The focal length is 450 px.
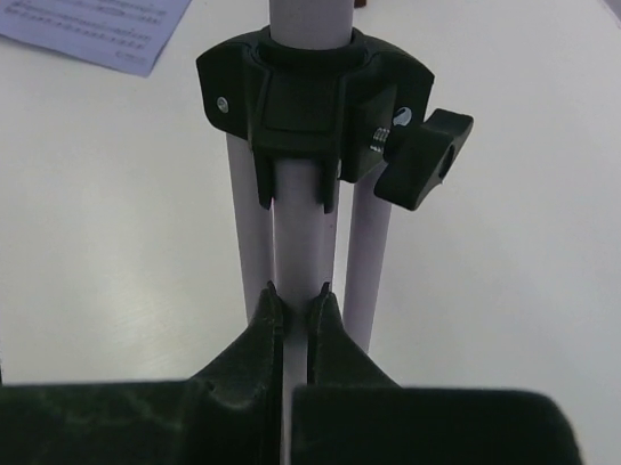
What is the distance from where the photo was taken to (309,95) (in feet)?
0.342

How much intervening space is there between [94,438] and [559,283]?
434 millimetres

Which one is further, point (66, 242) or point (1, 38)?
point (1, 38)

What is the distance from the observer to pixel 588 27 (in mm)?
506

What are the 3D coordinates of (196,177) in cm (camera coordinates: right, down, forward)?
(-11.0, -5.4, 43.9)

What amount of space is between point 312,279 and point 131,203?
13.63 inches

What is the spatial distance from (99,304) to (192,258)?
8.8 cm

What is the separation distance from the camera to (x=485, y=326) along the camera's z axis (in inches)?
14.92

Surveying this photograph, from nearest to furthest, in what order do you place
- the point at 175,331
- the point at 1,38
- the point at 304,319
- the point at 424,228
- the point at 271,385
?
the point at 271,385 → the point at 304,319 → the point at 175,331 → the point at 424,228 → the point at 1,38

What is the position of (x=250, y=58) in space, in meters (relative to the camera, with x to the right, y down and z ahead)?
(-0.014, -0.042, 0.109)

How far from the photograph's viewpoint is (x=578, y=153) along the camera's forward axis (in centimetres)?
44.5

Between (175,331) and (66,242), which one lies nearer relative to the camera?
(175,331)

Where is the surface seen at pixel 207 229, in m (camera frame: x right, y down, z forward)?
(-0.095, -0.002, 0.417)

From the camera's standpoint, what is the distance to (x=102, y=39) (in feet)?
1.655

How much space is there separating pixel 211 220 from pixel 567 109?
1.260ft

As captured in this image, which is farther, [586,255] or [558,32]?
[558,32]

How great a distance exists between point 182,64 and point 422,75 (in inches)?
17.06

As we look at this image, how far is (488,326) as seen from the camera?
379 mm

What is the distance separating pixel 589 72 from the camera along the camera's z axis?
0.482 meters

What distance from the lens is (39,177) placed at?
44.2cm

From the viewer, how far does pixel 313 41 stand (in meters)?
0.104

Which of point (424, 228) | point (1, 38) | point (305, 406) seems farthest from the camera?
point (1, 38)

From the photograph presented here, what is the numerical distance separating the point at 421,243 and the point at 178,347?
0.232 metres
